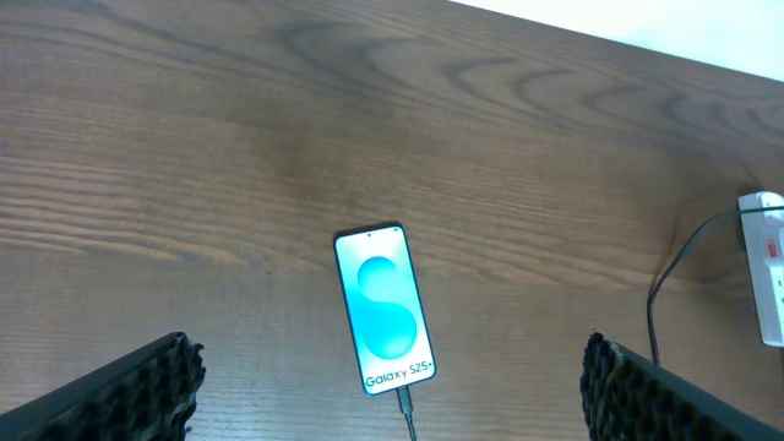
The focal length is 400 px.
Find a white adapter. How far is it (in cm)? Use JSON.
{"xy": [763, 224], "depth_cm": 52.7}
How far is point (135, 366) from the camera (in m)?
0.074
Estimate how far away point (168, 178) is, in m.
0.378
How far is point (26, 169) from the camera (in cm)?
35.0
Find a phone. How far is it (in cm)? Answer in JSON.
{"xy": [396, 360], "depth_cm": 38.9}
